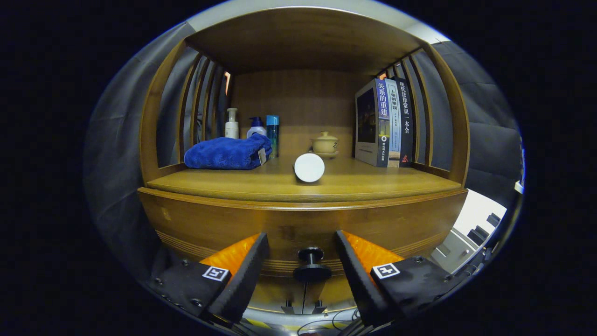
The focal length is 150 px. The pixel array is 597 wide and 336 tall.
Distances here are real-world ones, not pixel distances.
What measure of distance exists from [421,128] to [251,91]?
21.72 inches

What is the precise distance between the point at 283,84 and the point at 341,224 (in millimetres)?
532

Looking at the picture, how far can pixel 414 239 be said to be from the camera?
15.3 cm

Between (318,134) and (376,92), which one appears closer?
(376,92)

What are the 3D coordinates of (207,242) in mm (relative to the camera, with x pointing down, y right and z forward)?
(101, -123, 150)

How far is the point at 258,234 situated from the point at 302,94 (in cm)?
50.3

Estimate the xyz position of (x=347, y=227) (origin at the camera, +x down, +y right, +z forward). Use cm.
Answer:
(6.2, 4.6, 14.3)

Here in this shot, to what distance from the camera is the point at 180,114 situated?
0.236m

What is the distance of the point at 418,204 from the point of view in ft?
0.460

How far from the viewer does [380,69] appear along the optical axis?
34.7cm

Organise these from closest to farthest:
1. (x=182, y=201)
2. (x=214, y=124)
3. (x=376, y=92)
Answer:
(x=182, y=201) < (x=376, y=92) < (x=214, y=124)

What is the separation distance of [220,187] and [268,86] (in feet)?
1.558

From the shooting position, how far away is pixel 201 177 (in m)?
0.214

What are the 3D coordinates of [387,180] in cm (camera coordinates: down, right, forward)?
(1.1, 12.4, 20.0)

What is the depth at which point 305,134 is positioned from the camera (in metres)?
0.502

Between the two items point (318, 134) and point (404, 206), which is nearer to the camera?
point (404, 206)

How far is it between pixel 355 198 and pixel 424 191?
0.336ft

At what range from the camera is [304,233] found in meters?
0.144

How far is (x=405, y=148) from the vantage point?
0.990 ft

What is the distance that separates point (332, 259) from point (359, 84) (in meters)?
0.590

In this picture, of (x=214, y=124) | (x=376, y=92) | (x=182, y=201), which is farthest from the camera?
(x=214, y=124)

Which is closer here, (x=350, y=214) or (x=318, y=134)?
(x=350, y=214)

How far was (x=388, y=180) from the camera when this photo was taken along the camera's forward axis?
0.664ft
